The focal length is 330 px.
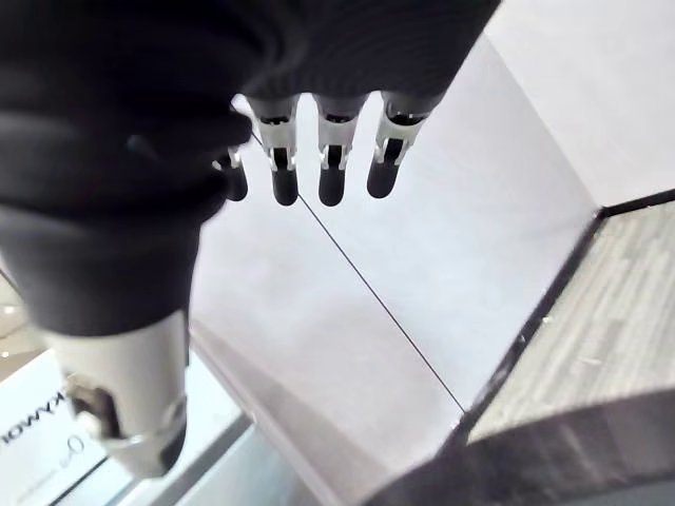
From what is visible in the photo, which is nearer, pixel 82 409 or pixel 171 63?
pixel 171 63

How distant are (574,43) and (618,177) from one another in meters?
0.40

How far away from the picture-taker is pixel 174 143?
0.05 metres

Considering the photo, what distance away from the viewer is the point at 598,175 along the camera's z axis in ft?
3.20

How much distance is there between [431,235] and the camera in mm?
763

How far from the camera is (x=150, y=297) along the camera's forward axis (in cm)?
6.8

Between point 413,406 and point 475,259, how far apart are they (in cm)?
37.4

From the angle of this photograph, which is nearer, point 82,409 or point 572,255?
point 82,409

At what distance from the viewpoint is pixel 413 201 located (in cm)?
75.2

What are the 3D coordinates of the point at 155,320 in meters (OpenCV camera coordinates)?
(-0.038, 0.011, 0.072)

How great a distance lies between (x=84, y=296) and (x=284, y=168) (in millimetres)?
132

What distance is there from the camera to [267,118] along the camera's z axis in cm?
13.5

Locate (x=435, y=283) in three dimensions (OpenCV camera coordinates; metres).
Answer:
(0.239, 0.025, 0.752)

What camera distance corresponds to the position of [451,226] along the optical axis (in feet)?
2.58

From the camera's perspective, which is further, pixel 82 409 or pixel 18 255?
pixel 82 409

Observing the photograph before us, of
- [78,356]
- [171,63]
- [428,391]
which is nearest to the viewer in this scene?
[171,63]

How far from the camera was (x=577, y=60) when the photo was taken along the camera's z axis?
2.689ft

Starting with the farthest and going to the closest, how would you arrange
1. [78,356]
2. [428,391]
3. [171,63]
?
[428,391] → [78,356] → [171,63]

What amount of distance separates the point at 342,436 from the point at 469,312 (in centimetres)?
40.6

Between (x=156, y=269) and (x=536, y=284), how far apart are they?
99.8cm

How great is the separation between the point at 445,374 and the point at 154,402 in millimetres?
747

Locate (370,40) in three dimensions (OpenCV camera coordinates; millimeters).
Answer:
(8, -45, 65)

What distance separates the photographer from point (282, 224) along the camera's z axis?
0.63 meters
